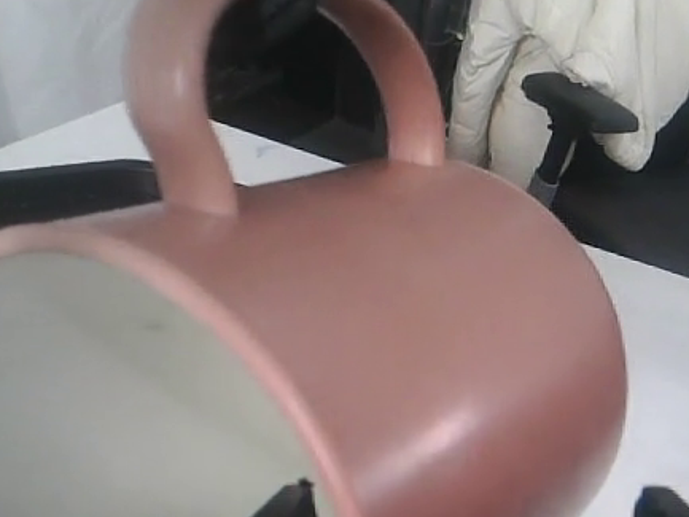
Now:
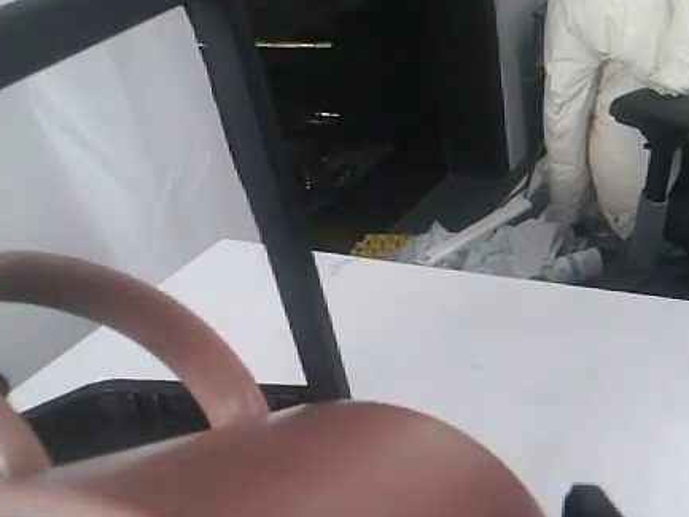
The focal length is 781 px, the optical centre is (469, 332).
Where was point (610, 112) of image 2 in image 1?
[521, 86]
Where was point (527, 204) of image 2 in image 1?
hidden
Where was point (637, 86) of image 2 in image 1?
[550, 68]
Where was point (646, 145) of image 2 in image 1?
[550, 126]
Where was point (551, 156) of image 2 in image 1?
[455, 116]
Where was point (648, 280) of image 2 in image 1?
hidden
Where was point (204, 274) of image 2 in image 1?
[112, 123]
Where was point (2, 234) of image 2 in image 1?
out of view
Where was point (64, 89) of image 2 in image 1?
out of view
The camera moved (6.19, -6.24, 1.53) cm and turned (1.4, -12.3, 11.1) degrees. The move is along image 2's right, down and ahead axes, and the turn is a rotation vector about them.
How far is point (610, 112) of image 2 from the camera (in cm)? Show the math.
In image 1: (521, 86)
Lens distortion: small
Without the rotation = (521, 86) rotated by (-1.4, 12.3, -11.1) degrees = (644, 77)
Shift in y = 77 - 112 = -35 px
Pixels from centre = 77 - 332 = -255 px
Depth = (focal length * move down - pixels from centre * move ahead) / shift = (781 * (-6.24) - (-255) * 1.53) / (-35) = (-4873.44 - (-390.15)) / (-35) = -4483.29 / (-35) = 128.1 cm
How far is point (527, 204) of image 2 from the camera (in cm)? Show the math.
In image 1: hidden, so can't triangulate
Depth: about 167.6 cm
